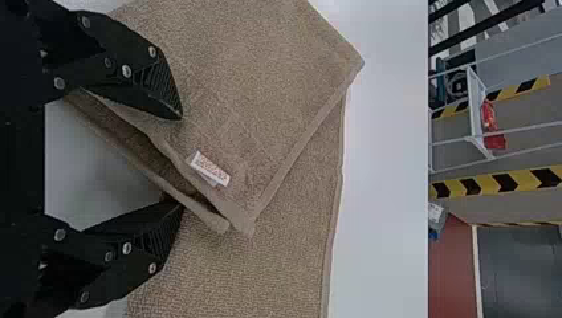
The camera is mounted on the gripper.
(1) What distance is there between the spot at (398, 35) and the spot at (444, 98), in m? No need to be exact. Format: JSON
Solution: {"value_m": 2.1}
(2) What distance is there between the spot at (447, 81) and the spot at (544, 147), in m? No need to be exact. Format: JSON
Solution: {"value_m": 1.0}
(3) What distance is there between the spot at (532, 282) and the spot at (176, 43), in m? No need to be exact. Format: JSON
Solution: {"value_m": 4.5}
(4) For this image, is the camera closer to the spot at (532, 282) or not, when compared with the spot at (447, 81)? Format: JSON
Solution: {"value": false}
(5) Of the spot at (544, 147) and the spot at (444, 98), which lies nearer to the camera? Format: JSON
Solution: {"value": "spot at (544, 147)"}
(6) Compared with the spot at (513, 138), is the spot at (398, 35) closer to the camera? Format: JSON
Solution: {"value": true}
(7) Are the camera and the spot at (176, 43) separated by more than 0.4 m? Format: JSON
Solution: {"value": false}
